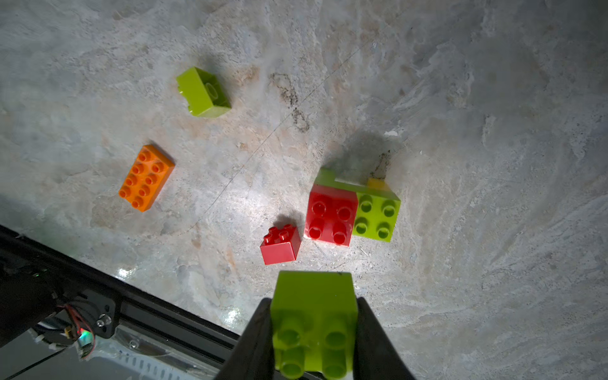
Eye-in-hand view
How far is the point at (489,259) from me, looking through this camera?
221 millimeters
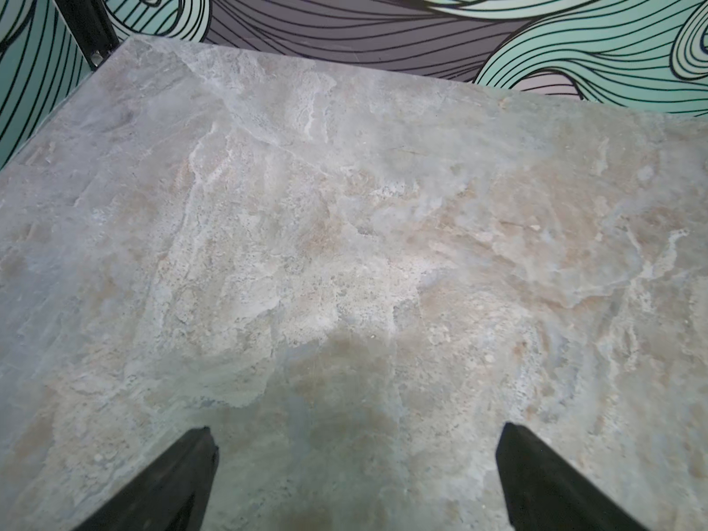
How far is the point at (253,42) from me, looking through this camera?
355 millimeters
